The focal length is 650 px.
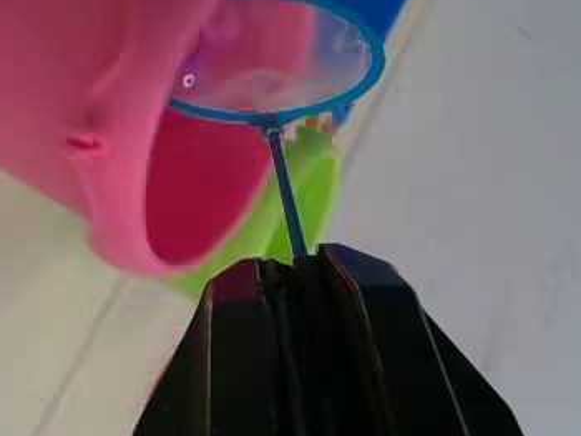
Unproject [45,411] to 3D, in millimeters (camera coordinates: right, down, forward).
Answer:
(-151, 119, 391)

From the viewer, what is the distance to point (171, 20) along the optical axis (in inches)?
6.66

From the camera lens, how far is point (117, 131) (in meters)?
0.168

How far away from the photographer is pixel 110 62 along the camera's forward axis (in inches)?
6.68

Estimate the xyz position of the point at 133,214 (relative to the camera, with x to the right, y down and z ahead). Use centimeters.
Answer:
(-4.4, -0.1, 17.9)

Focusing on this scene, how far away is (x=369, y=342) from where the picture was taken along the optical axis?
6.7cm

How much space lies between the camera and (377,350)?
66 millimetres

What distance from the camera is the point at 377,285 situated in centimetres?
7.4

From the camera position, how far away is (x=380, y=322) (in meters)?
0.069

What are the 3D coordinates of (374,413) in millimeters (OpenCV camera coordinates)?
(8, 19, 63)

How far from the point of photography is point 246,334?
69 millimetres

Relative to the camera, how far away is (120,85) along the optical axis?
16.7cm
